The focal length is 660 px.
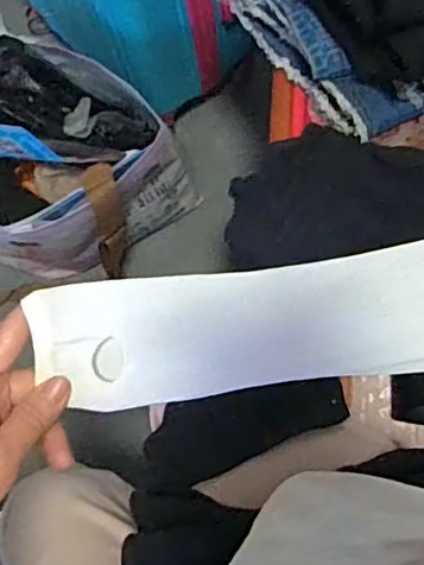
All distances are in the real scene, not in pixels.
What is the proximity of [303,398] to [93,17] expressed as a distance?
67.7 cm

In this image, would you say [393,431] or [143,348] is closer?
[143,348]

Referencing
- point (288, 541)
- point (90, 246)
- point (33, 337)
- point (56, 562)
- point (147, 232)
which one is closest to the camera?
point (33, 337)

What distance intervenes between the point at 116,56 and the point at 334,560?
0.789 metres

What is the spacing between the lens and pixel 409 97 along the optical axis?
0.636 m

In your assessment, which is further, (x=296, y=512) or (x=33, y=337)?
(x=296, y=512)

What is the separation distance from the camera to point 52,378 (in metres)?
0.391

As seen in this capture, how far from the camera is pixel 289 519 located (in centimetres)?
45.6

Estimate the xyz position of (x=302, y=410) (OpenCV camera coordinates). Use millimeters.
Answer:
(77, 108, 564)

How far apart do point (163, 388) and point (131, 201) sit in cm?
62.8

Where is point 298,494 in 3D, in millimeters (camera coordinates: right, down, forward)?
(61, 148, 468)

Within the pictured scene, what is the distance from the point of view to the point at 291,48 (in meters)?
0.700

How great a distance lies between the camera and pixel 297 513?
456 millimetres

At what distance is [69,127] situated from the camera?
2.967ft

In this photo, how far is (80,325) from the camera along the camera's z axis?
1.264ft

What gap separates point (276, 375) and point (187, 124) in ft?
2.800

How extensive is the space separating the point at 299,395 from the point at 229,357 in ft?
0.609

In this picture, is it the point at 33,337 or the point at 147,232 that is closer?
the point at 33,337

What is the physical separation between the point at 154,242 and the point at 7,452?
0.811 meters

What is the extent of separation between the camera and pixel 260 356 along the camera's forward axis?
401mm

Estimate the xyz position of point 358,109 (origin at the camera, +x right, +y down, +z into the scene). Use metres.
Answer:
(0.145, -0.172, 0.640)

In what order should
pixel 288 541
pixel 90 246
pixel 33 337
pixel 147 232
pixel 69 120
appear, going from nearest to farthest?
1. pixel 33 337
2. pixel 288 541
3. pixel 69 120
4. pixel 90 246
5. pixel 147 232

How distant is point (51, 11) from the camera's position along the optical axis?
3.651ft
